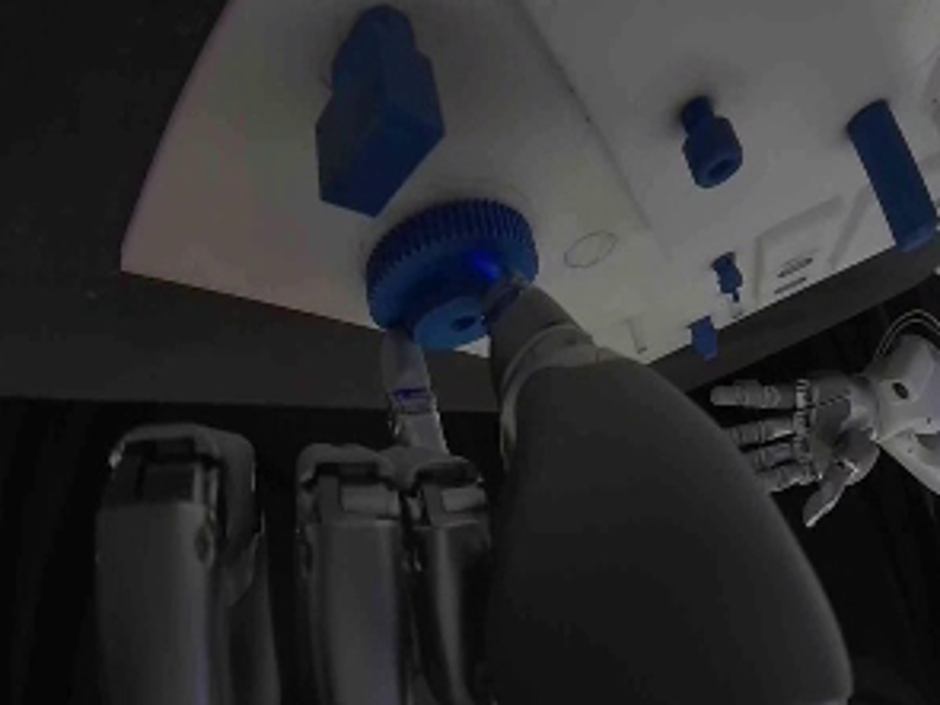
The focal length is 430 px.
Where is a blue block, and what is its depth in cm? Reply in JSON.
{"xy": [380, 119], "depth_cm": 5.8}
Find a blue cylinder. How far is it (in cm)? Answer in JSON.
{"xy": [874, 132], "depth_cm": 9.5}
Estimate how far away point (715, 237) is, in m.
0.19
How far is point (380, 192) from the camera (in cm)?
7.1
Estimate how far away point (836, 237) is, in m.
0.22
